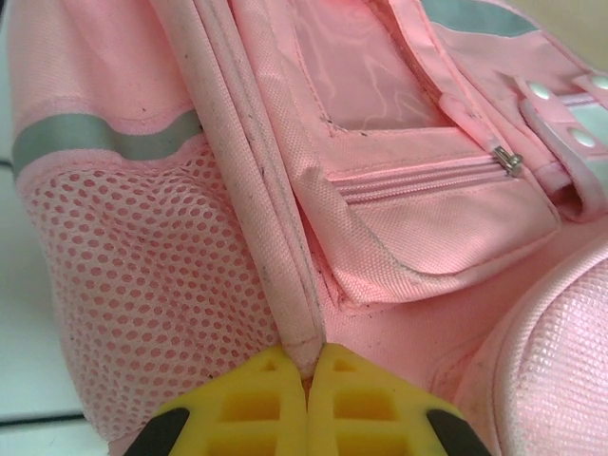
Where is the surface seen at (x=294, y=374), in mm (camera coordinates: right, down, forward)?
(-2, 29, 77)

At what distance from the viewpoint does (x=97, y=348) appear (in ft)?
0.295

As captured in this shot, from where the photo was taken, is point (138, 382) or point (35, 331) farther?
point (35, 331)

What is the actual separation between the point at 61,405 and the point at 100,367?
8.0 centimetres

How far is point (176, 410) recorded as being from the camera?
6.4 centimetres

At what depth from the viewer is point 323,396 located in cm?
6.8

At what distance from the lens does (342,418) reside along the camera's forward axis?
68 millimetres

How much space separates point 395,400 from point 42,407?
143 millimetres

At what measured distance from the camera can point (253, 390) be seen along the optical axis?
72 mm

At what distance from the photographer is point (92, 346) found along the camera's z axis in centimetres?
9.0

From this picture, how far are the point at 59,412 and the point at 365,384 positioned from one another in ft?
0.442

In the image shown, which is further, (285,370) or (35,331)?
(35,331)

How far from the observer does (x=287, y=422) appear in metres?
0.061

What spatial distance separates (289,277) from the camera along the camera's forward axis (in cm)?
8.6

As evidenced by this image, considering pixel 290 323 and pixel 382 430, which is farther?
pixel 290 323

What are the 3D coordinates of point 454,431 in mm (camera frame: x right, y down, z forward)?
(24, 31, 58)
